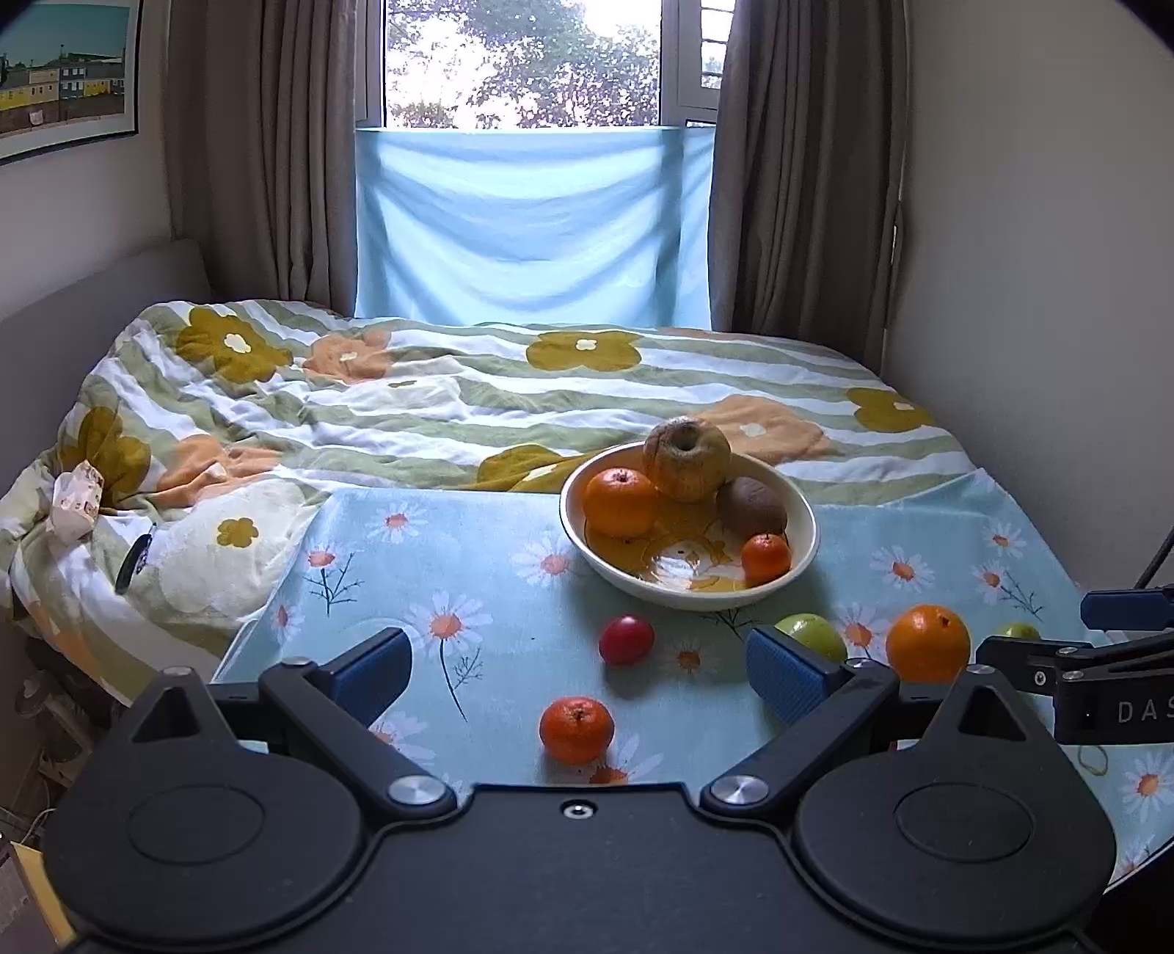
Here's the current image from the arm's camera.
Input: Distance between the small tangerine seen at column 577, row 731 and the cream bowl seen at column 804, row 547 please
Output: 21.9 cm
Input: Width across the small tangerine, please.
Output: 3.9 cm
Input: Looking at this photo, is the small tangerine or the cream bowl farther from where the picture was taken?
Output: The cream bowl
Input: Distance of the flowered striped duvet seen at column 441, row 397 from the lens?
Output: 104.2 cm
